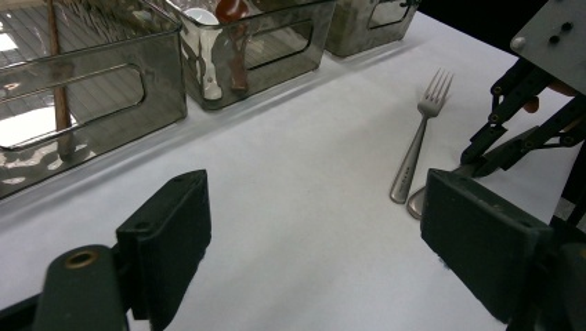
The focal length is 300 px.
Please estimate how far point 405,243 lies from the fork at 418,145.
Close to 0.108 m.
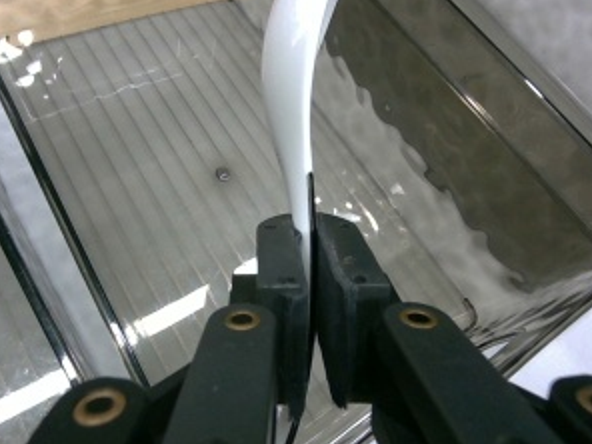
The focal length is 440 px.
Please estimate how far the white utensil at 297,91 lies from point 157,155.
Close to 0.138 m.
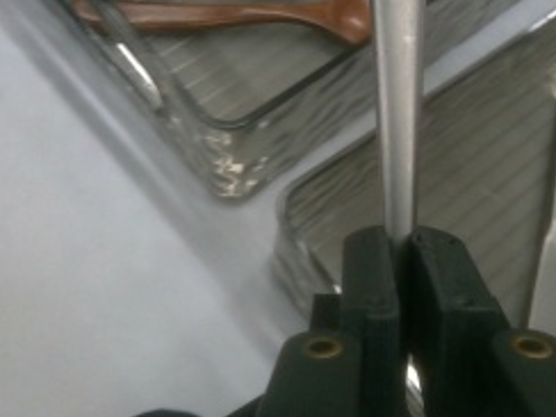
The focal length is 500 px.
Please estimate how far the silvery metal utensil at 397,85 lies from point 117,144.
Close to 0.178 m.
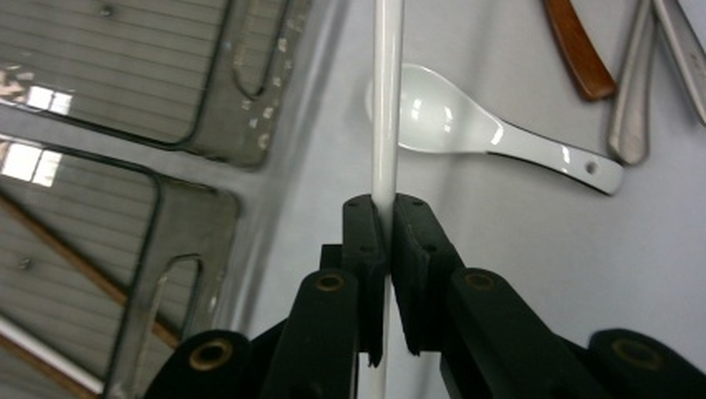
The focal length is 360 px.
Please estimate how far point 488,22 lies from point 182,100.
Close to 0.184 m.
